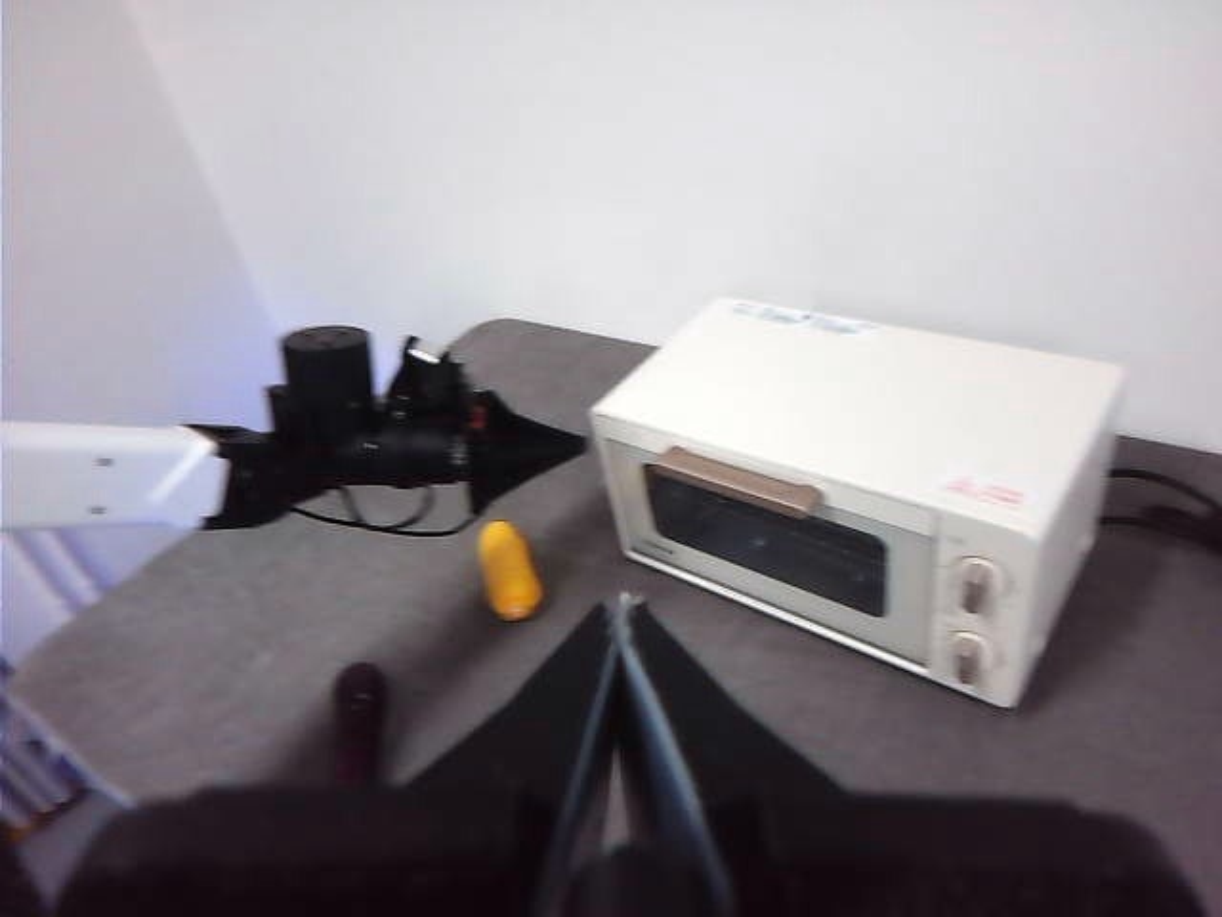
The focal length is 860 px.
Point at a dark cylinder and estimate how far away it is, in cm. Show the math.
Pixel: (329, 373)
Edge pixels: (322, 328), (337, 444)
Span in the image = √((337 − 322)² + (444 − 328)²) = 117 px
True span ≈ 8.6 cm
Depth = focal length × true span / span in the image = 860 × 8.6 / 117 = 63.2 cm
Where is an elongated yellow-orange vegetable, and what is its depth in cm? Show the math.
Pixel: (510, 581)
Edge pixels: (484, 577), (531, 562)
Span in the image = √((531 − 484)² + (577 − 562)²) = 49 px
True span ≈ 4.7 cm
Depth = focal length × true span / span in the image = 860 × 4.7 / 49 = 82.5 cm
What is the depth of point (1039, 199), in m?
0.80
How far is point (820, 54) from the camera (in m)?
0.84
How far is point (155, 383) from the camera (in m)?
1.52
